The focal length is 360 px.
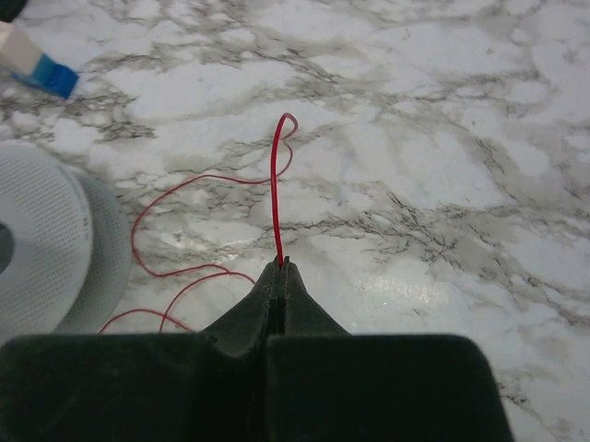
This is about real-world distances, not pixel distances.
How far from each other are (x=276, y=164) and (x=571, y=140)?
28.9 centimetres

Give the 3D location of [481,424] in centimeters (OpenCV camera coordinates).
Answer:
(1.5, 1.7, 2.9)

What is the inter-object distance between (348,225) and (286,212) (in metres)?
0.063

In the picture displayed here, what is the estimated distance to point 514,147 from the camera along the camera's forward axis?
35.0cm

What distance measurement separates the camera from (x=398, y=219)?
0.347 m

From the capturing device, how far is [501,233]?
0.334 metres

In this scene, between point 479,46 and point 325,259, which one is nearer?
point 325,259

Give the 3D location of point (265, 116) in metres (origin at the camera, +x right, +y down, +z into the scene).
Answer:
(-0.034, -0.114, 0.386)

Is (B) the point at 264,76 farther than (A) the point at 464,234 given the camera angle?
Yes

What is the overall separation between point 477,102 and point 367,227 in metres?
0.173

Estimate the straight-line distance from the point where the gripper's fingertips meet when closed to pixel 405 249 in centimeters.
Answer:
21.9

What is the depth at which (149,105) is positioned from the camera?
405 mm

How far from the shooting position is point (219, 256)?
357mm

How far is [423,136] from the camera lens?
0.363 m

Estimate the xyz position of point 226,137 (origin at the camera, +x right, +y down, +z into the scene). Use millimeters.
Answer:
(-76, -91, 385)

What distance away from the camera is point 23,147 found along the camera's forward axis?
0.331 m

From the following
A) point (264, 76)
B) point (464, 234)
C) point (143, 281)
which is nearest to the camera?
point (464, 234)

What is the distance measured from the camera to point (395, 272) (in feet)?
1.103

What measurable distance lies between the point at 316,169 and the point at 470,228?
0.157 metres

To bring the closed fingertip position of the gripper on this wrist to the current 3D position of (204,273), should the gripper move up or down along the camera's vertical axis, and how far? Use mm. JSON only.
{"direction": "down", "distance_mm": 30}

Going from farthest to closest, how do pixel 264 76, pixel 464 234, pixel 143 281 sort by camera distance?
pixel 264 76, pixel 143 281, pixel 464 234

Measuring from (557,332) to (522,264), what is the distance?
6.3cm

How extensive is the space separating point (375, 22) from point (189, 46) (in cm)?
21.4

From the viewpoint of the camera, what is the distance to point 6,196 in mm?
322

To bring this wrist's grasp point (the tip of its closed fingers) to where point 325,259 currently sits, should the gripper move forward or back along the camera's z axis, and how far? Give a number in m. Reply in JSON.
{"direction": "forward", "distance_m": 0.196}

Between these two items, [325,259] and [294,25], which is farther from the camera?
[294,25]

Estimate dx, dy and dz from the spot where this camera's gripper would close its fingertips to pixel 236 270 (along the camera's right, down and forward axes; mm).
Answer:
(-53, 26, 203)
